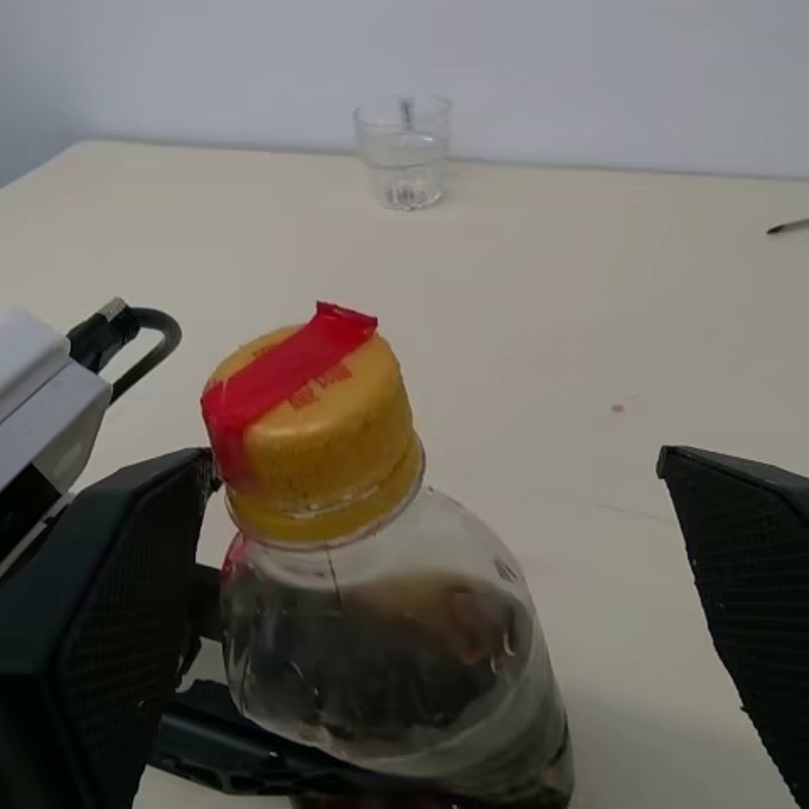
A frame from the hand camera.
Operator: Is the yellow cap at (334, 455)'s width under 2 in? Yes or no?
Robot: Yes
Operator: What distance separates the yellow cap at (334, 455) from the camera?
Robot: That's 0.088 m.
